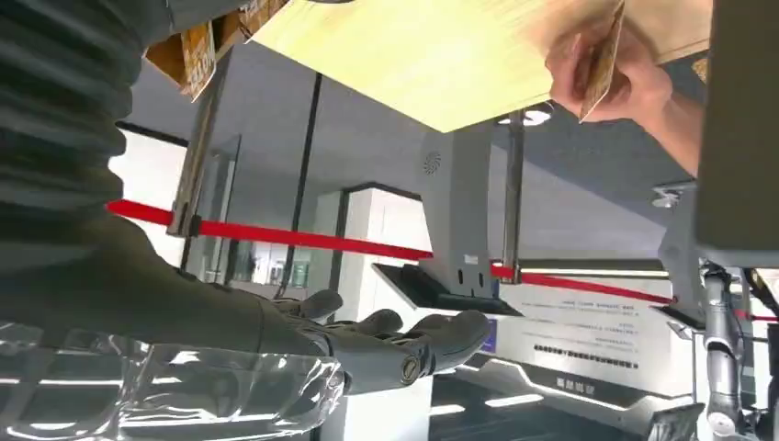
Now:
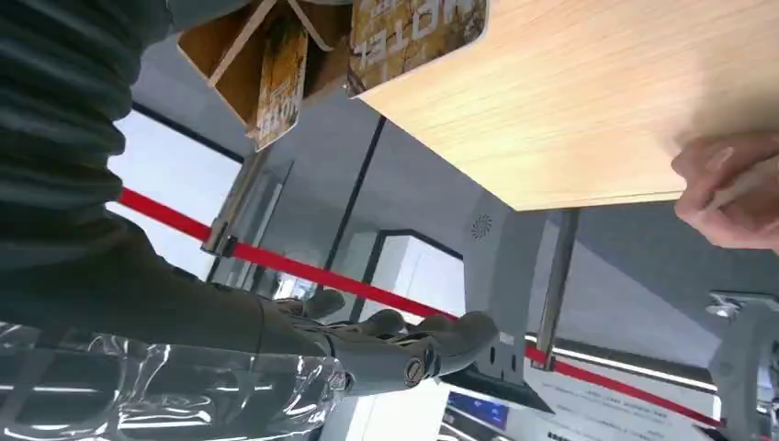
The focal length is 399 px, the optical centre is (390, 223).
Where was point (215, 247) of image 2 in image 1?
[180, 229]
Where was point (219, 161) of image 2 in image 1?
[162, 148]
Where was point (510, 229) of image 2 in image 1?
[457, 158]
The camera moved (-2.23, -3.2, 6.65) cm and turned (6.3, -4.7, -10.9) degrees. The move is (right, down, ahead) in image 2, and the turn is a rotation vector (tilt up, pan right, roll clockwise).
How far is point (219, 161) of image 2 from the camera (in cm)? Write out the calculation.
Same point in image 1: (162, 148)
Lens distortion: small
Corrected for the turn = (162, 148) rotated by (-6.3, 4.7, 10.9) degrees = (220, 158)
Disparity in y = 158 - 161 = -3 px, too small to triangulate
Estimated depth ≈ 297.4 cm
